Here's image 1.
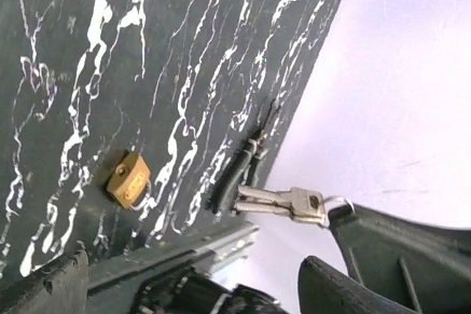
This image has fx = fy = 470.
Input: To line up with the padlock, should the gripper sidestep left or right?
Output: Left
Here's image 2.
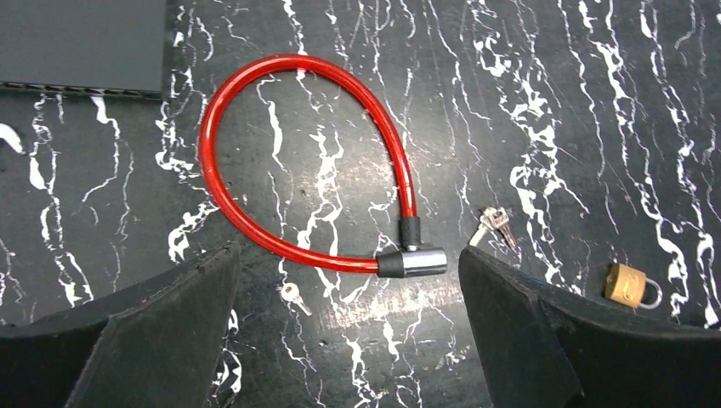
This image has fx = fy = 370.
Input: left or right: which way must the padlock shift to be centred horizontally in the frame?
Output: Left
